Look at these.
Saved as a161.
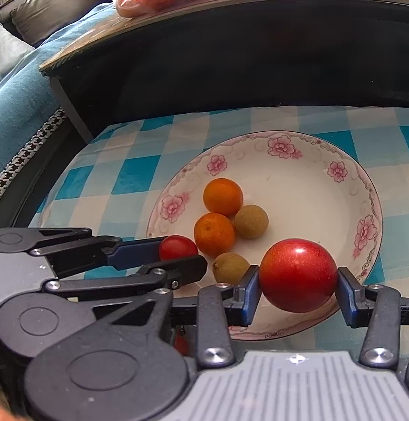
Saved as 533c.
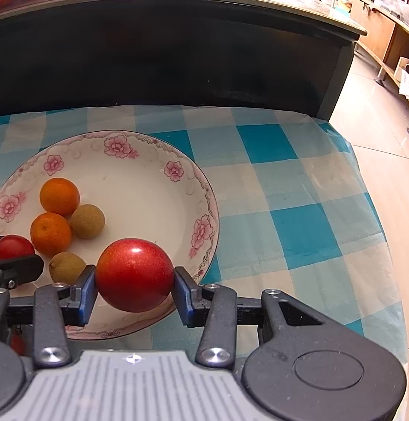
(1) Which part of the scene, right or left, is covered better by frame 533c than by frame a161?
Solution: Right.
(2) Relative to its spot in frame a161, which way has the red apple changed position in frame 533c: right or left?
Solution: Left.
